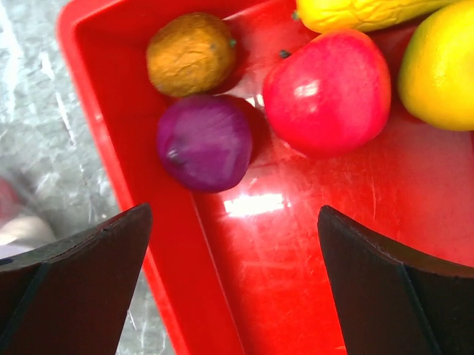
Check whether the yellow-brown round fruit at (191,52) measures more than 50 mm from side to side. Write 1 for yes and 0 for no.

1

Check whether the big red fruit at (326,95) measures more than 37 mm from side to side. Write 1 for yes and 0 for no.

1

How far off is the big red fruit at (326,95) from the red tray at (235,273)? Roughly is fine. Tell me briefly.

It comes to 198 mm.

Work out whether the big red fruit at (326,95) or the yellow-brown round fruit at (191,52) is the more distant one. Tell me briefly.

The yellow-brown round fruit is farther.

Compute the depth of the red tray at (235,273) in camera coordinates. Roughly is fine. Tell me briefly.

286 mm or so.

